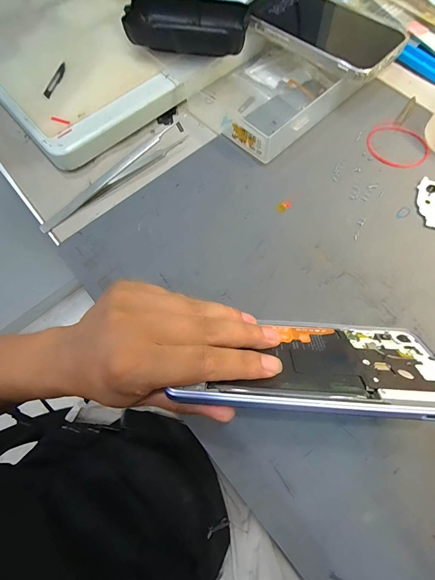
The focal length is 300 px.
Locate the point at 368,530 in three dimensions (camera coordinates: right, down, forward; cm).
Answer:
(8.9, 14.1, 17.8)

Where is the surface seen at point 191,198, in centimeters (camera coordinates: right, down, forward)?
(-2.2, -7.8, 25.9)

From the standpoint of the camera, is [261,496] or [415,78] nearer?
[261,496]

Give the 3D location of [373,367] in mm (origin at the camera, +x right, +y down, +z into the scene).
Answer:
(91, 45, 176)

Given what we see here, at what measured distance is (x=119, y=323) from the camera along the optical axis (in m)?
0.160

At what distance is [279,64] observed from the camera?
1.035 feet

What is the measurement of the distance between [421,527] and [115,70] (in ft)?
1.382

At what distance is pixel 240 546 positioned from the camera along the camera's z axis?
1.347 ft

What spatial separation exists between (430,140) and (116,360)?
32.3 cm

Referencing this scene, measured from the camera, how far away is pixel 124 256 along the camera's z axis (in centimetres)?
24.1

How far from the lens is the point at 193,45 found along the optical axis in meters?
0.282

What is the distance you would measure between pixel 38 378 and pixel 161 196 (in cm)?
16.7

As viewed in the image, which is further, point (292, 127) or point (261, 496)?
point (292, 127)

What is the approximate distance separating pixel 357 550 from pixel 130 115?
14.42 inches

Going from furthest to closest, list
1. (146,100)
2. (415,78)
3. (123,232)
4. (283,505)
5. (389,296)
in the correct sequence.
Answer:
(415,78)
(146,100)
(123,232)
(389,296)
(283,505)

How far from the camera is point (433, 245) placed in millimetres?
239

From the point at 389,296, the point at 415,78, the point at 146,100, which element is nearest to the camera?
the point at 389,296

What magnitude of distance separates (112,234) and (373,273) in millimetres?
211

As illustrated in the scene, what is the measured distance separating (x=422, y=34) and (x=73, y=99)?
36.0cm

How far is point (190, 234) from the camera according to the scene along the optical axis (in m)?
0.247

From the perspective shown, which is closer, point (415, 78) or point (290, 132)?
point (290, 132)

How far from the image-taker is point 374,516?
18.0 centimetres

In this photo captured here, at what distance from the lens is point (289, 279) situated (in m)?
0.232
